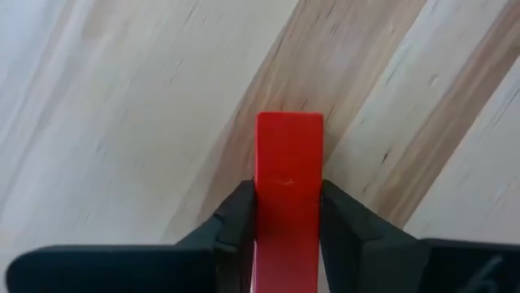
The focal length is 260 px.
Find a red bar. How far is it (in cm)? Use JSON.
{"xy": [289, 131], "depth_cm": 9.1}
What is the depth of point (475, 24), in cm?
9.8
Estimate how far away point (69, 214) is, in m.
0.109
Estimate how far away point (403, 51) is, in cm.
9.9
